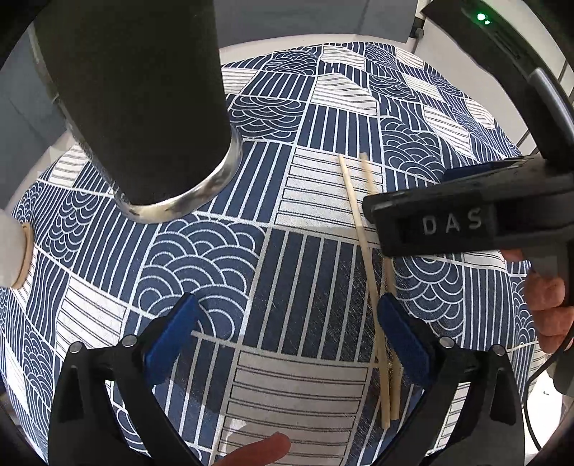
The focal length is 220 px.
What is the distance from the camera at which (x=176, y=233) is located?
0.130 meters

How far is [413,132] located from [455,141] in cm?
7.5

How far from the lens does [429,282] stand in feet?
0.402

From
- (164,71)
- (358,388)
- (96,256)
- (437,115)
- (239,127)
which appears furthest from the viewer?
(437,115)

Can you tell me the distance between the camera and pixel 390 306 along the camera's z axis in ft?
0.312

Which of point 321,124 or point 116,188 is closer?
point 116,188

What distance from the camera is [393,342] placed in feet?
0.286

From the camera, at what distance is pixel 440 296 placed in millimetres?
119

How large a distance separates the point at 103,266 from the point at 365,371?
0.183 m

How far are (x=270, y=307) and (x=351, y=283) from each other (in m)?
0.048

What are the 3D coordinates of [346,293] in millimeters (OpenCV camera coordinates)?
(34, 34, 119)

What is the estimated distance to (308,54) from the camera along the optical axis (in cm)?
24.4

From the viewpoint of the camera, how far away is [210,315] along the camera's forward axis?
0.363 feet

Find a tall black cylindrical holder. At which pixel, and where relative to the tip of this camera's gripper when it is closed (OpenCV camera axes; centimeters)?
(144, 108), offset (-6.4, -9.1, -5.8)

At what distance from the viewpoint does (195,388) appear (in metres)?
0.092

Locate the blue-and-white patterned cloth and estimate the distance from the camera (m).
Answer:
[222,258], 0.125 m

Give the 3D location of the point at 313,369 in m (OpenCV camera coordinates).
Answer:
(0.015, 0.072, 0.100)

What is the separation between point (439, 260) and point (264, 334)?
12.8cm

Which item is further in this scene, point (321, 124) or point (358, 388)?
point (321, 124)
